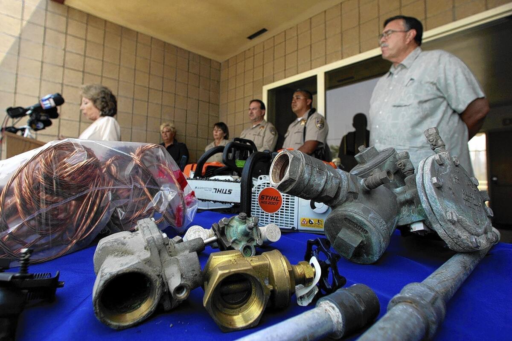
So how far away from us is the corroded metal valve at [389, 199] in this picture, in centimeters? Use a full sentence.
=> The distance from the camera to the corroded metal valve at [389, 199] is 52.0 cm.
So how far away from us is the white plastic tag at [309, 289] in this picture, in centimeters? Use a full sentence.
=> The white plastic tag at [309, 289] lies at roughly 37.1 cm from the camera.
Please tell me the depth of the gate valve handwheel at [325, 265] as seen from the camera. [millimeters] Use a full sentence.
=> Measured from the camera, the gate valve handwheel at [325, 265] is 384 mm away.
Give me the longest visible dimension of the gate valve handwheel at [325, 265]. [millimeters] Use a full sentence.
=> The real-world length of the gate valve handwheel at [325, 265] comes to approximately 69 mm.
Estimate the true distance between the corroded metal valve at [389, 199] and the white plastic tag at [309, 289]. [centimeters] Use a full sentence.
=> The estimated distance from the white plastic tag at [309, 289] to the corroded metal valve at [389, 199] is 23.8 cm.
